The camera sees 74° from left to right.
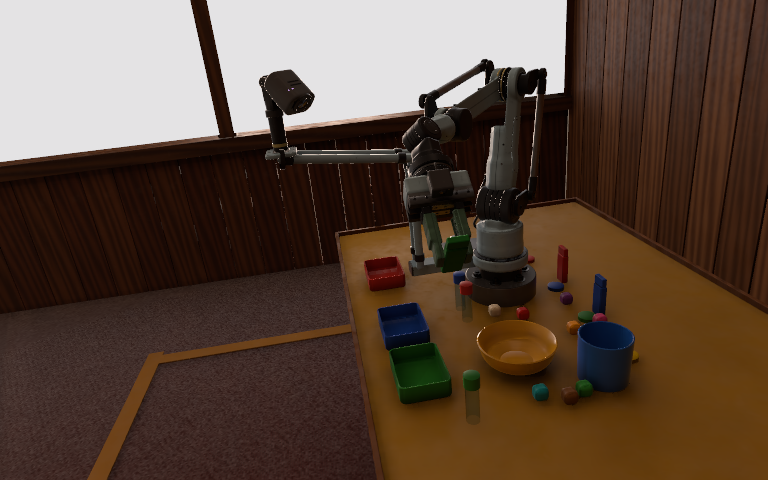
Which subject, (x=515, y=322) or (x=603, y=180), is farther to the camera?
(x=603, y=180)

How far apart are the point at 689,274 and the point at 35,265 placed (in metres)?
3.24

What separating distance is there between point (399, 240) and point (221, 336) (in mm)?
1394

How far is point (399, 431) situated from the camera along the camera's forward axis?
31.53 inches

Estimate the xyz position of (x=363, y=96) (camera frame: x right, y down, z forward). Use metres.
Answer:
(-0.114, -0.797, 2.845)

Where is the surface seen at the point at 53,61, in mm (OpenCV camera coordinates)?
(-1654, -893, 2563)

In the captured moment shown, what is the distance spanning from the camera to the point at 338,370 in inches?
85.71

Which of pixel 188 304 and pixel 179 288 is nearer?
pixel 188 304

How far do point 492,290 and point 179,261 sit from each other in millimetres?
2443

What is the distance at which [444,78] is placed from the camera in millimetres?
2875

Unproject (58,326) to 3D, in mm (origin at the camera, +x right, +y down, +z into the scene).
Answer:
(-1781, 473, 2803)

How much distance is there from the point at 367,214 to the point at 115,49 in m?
1.59

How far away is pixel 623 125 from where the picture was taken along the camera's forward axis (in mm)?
2559

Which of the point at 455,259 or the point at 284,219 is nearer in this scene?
the point at 455,259

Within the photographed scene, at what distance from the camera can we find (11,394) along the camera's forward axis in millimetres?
2253

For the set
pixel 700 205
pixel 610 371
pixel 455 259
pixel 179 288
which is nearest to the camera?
pixel 455 259

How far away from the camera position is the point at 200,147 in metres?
2.79

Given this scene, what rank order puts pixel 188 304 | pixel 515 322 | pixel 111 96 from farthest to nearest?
1. pixel 188 304
2. pixel 111 96
3. pixel 515 322

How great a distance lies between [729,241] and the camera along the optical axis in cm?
198.8

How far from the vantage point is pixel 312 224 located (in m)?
3.11

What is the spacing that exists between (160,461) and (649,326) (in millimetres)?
1636

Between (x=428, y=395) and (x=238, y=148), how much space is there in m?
2.29

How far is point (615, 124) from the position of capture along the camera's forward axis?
2626 mm
